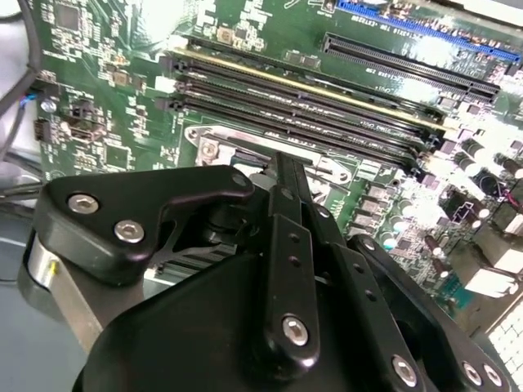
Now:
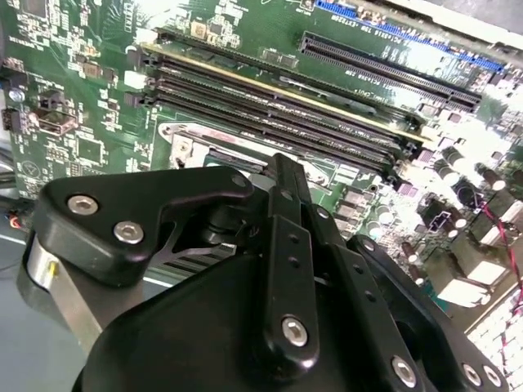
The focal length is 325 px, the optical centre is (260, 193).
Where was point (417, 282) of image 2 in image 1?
[442, 275]
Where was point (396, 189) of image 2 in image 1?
[420, 181]
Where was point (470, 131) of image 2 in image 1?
[489, 121]
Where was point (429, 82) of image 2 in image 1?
[448, 75]
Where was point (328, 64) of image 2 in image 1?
[350, 62]
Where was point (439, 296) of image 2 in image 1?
[466, 287]
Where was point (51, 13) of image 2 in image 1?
[84, 26]
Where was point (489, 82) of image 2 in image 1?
[505, 73]
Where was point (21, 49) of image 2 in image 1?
[54, 61]
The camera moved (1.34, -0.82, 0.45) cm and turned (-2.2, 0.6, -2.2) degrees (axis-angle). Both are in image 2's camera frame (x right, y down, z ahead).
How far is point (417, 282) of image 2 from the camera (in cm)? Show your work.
Match in image 1: (442, 275)
Lens distortion: small
With the camera's turn undone = (442, 275) rotated by (2.2, -0.6, 2.2) degrees = (433, 268)
Shift in x = 433 − 417 = 16 px
Pixels from centre = 433 − 260 = 173 px
Depth = (focal length × move right − pixels from centre × move ahead) ÷ shift = (325 × 1.34 − 173 × 0.45) ÷ 16 = (435.5 − 77.85) ÷ 16 = 357.65 ÷ 16 = 22.4 cm
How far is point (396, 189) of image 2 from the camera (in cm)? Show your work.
Match in image 1: (420, 181)
Lens distortion: small
With the camera's turn undone = (420, 181) rotated by (2.2, -0.6, 2.2) degrees = (417, 175)
Shift in x = 417 − 396 = 21 px
Pixels from centre = 417 − 260 = 157 px
Depth = (focal length × move right − pixels from centre × move ahead) ÷ shift = (325 × 1.34 − 157 × 0.45) ÷ 21 = (435.5 − 70.65) ÷ 21 = 364.85 ÷ 21 = 17.4 cm
